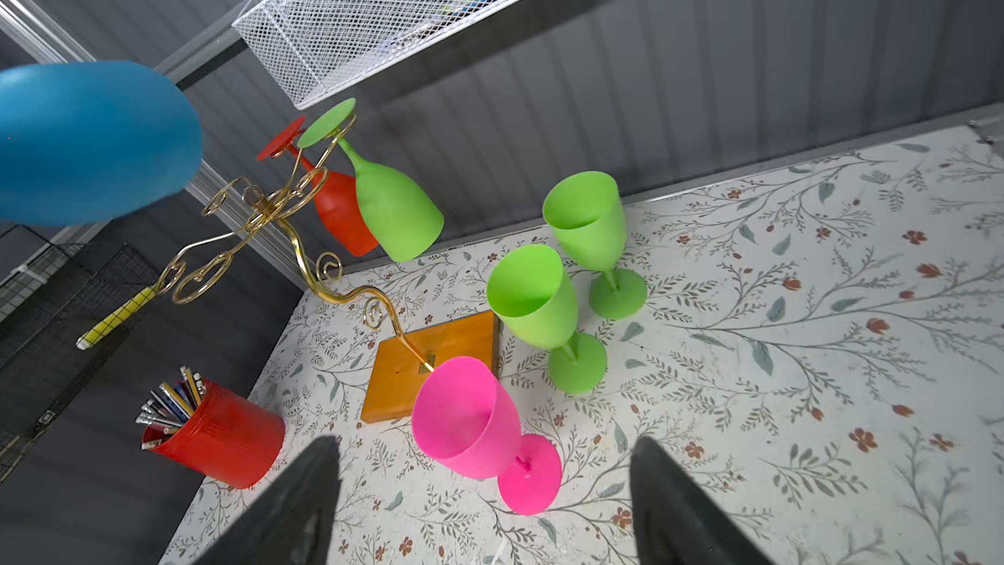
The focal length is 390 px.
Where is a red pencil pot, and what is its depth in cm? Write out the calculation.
Pixel: (228, 442)
Opposite edges: (189, 420), (272, 464)
Size in the image = sqrt((272 - 189)**2 + (464 - 420)**2) = 94 px
Actual size ~ 14.4 cm
Depth = focal length * actual size / size in the image = 390 * 14.4 / 94 = 59.7 cm
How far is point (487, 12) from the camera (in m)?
0.371
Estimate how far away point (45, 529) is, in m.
0.540
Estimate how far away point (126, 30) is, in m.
0.610
